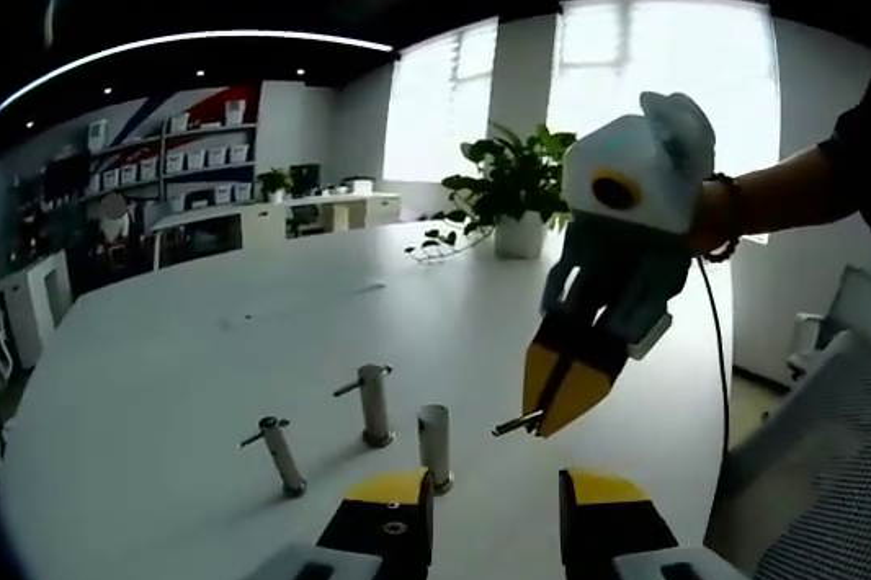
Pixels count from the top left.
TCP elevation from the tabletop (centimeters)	10.0
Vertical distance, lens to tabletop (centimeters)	19.8
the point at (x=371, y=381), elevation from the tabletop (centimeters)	6.2
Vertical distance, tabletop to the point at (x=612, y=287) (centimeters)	14.5
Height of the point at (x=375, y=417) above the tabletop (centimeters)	2.8
